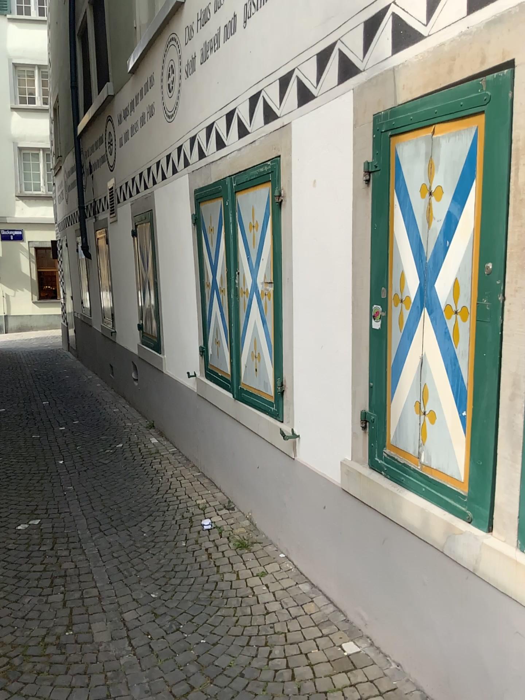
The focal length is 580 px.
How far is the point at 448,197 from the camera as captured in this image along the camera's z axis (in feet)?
6.71

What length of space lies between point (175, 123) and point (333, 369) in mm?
3105

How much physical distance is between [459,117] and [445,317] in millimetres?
683

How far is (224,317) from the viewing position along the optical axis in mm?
4207

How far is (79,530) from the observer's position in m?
3.90

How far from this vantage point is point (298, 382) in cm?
328

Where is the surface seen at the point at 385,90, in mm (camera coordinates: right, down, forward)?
(505, -1026, 2367)

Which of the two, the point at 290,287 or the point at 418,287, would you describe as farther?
the point at 290,287

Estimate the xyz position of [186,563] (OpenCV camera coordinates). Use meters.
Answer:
(-0.44, 1.30, 3.42)

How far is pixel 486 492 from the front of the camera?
79.1 inches

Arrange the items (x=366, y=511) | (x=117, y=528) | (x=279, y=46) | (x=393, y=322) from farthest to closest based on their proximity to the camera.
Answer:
1. (x=117, y=528)
2. (x=279, y=46)
3. (x=366, y=511)
4. (x=393, y=322)

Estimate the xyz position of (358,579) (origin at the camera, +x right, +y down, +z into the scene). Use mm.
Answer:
(462, 1132, 2773)

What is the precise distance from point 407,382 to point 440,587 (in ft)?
2.60

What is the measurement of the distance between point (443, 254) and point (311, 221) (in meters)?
0.98

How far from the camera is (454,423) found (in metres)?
2.15

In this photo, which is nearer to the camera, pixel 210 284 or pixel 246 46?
pixel 246 46

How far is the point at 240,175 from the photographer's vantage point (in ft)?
12.3

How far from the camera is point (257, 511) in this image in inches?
155

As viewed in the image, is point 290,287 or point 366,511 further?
point 290,287

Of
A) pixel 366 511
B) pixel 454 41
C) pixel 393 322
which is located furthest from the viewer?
pixel 366 511

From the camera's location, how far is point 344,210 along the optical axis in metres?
2.64

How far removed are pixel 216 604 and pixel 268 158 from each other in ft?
8.04

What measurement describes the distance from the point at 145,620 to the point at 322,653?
36.0 inches
